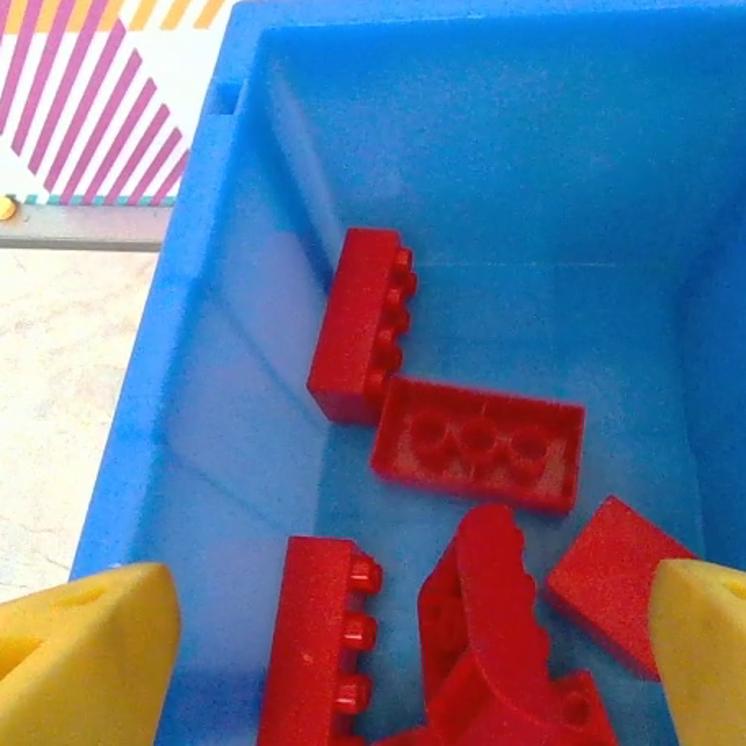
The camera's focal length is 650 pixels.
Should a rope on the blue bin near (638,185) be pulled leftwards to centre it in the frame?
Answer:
yes
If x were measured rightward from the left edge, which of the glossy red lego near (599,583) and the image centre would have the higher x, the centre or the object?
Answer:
the object
